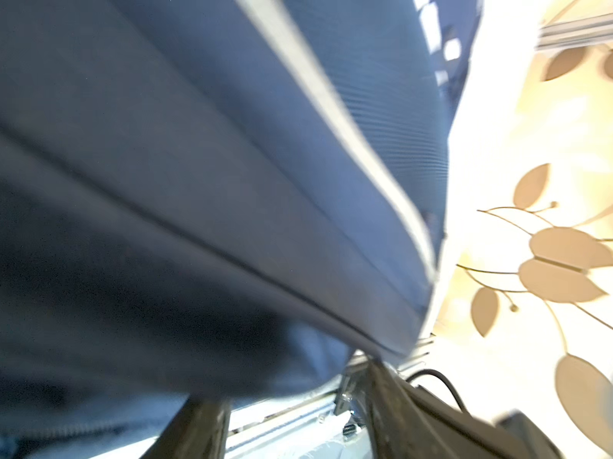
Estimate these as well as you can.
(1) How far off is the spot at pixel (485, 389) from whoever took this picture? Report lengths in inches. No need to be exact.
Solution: It's about 23 in away.
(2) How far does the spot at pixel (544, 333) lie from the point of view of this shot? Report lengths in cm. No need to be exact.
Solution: The depth is 54 cm.
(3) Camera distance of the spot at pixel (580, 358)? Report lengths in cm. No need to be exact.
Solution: The depth is 51 cm.
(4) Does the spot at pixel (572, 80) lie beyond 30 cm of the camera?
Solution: yes
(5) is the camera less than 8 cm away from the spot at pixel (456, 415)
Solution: no
